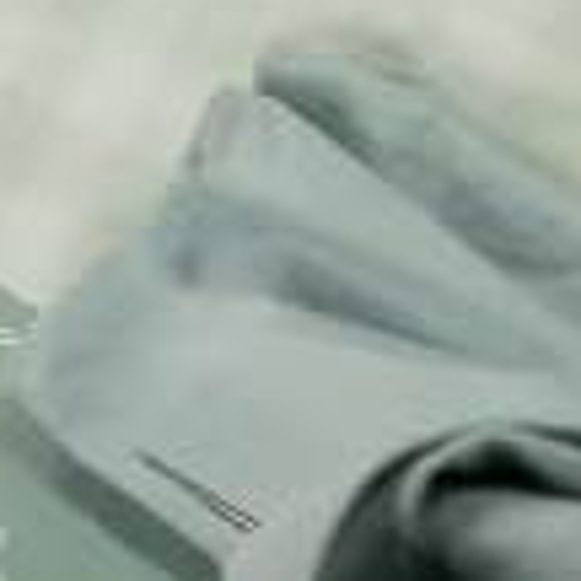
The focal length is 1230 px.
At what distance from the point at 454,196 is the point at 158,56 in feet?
0.54

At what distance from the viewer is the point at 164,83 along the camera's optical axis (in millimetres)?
525

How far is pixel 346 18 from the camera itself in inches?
19.09

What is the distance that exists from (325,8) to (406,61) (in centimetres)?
4.8

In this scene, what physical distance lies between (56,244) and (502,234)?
0.20 m

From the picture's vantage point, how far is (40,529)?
492 mm

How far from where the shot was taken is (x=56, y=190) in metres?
0.54

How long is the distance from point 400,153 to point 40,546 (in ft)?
0.69

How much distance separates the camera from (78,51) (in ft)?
1.83

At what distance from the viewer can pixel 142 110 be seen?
0.53 metres

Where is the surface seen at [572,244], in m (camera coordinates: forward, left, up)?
(0.403, -0.091, 0.015)

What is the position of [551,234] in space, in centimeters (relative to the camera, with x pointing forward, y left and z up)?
(40.8, -8.5, 1.8)

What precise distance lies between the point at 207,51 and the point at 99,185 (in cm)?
7.2

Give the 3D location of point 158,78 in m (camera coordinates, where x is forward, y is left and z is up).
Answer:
(0.527, 0.056, 0.090)

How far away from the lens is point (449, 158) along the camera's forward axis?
17.18 inches

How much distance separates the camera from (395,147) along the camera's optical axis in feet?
1.48

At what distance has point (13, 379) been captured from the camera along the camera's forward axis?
0.51 metres

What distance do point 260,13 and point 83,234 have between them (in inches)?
4.61
